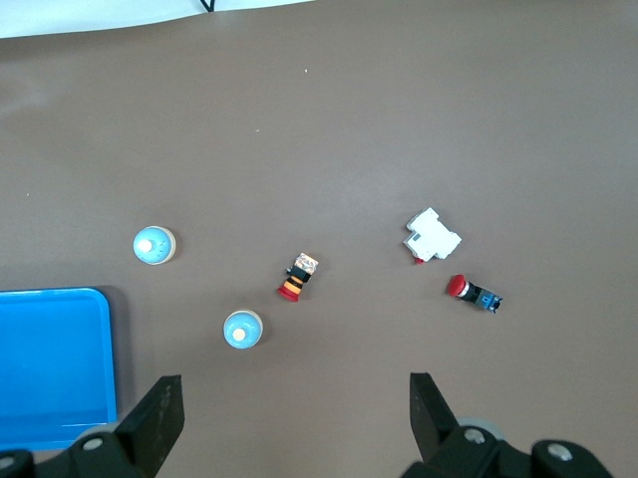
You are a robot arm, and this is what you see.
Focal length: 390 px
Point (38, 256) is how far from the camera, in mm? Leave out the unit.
651
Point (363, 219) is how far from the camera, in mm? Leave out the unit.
647
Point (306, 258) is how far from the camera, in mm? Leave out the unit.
623
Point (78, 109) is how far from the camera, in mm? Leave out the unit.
646
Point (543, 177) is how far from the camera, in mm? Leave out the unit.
642
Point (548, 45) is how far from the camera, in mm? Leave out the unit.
637
